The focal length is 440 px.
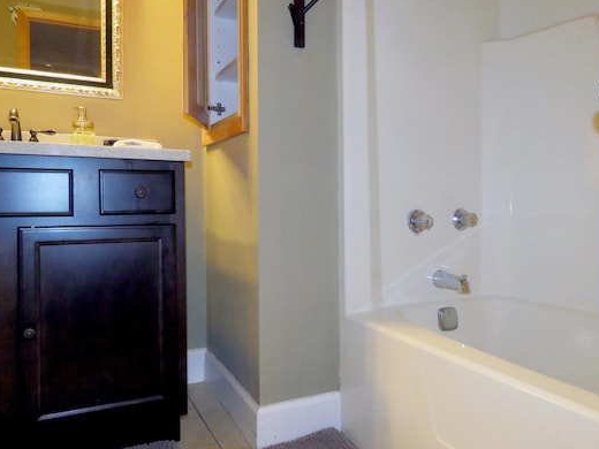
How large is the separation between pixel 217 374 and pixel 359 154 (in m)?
0.99

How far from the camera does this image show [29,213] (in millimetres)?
1124

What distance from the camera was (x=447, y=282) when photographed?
1.52 m

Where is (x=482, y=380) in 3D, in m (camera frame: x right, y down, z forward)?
(0.38, 0.32, 0.91)

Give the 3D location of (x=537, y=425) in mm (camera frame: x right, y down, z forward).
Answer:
(432, 365, 799)

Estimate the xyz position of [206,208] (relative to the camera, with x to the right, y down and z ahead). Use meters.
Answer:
(-0.39, -0.06, 1.83)

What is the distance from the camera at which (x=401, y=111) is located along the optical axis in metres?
1.48

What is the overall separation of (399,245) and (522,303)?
1.66 ft

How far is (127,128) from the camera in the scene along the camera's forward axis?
1.71 m

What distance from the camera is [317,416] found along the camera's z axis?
1379mm

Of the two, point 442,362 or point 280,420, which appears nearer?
point 442,362

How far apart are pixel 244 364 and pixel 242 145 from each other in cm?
71

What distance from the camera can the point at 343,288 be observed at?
139 centimetres

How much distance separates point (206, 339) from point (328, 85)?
114 centimetres

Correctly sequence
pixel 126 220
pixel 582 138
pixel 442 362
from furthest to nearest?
1. pixel 582 138
2. pixel 126 220
3. pixel 442 362

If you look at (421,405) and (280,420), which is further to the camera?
(280,420)

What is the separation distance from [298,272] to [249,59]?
66cm

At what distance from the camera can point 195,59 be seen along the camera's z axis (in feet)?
5.02

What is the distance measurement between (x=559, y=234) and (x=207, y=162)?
4.40 ft

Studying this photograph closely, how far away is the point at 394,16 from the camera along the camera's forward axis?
146cm

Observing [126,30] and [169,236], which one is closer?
[169,236]

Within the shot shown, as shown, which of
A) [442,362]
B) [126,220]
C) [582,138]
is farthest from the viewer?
[582,138]

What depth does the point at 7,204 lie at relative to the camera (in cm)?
110
